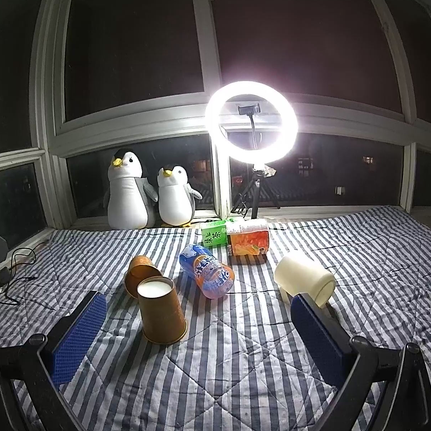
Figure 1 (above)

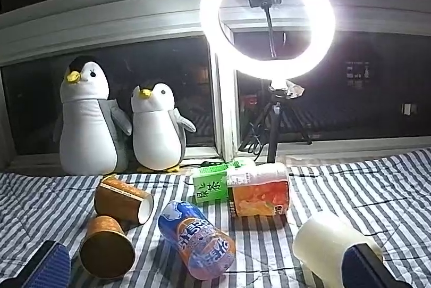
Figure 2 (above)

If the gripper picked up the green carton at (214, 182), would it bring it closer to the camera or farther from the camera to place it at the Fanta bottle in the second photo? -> Closer.
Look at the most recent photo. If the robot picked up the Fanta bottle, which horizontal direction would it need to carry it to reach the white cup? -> Right.
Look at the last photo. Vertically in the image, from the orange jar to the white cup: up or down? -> Down.
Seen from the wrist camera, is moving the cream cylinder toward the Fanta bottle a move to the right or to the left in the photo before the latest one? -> Left.
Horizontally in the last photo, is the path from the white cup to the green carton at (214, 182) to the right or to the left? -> Left.
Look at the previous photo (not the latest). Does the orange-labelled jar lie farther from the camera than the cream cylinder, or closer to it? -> Farther.
